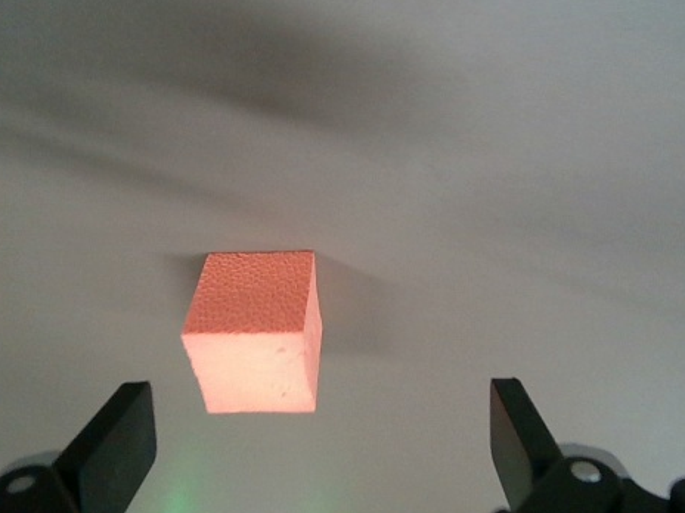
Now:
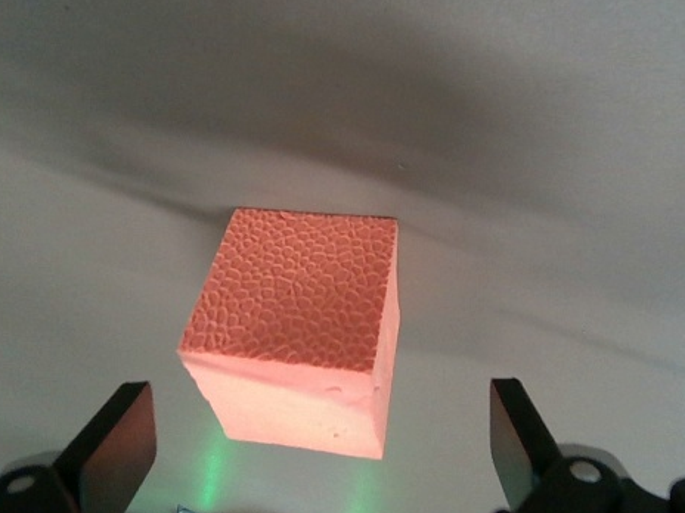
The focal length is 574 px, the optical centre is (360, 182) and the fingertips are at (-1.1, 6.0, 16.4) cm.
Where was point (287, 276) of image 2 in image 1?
[246, 288]
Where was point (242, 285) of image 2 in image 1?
[218, 296]
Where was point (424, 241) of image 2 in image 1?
[335, 265]
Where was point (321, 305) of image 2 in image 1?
[269, 302]
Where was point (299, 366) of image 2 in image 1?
[258, 335]
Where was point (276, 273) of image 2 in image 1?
[239, 287]
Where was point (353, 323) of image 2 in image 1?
[289, 309]
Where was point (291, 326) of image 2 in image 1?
[251, 314]
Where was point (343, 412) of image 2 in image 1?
[287, 370]
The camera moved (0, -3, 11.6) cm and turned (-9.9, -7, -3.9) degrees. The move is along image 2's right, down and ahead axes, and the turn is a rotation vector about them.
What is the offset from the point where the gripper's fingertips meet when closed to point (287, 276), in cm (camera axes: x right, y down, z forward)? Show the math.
In image 1: (246, 288)
Lens distortion: small
Without the rotation = (246, 288) rotated by (9.9, 7, 3.9) degrees = (315, 181)
Disparity in y = 181 − 276 = -95 px
Pixels from centre = 181 − 182 = -1 px
Depth = (focal length × move down − pixels from centre × move ahead) / disparity = (574 × (-3) − (-1) × 11.6) / (-95) = (-1722 − (-11.6)) / (-95) = -1710.4 / (-95) = 18.0 cm
Right of the camera = (x − centre x) × depth / focal length = (287 − 360) × 18.0 / 574 = -2.3 cm
Down from the camera = (y − centre y) × depth / focal length = (276 − 182) × 18.0 / 574 = 2.9 cm
Offset = (right, down, depth) − fingertips = (-2.3, 2.9, 18.0) − (-1.1, 6.0, 16.4) = (-1.2, -3.1, 1.6) cm
Between the fingers? no
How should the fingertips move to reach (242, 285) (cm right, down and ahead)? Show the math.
In image 1: (218, 296)
Lens distortion: small
Without the rotation = (218, 296) rotated by (9.9, 7, 3.9) degrees = (289, 187)
Disparity in y = 187 − 285 = -98 px
Pixels from centre = 187 − 182 = 5 px
Depth = (focal length × move down − pixels from centre × move ahead) / disparity = (574 × (-3) − 5 × 11.6) / (-98) = (-1722 − 58) / (-98) = -1780 / (-98) = 18.2 cm
Right of the camera = (x − centre x) × depth / focal length = (242 − 360) × 18.2 / 574 = -3.7 cm
Down from the camera = (y − centre y) × depth / focal length = (285 − 182) × 18.2 / 574 = 3.3 cm
Offset = (right, down, depth) − fingertips = (-3.7, 3.3, 18.2) − (-1.1, 6.0, 16.4) = (-2.6, -2.7, 1.8) cm
Between the fingers? no
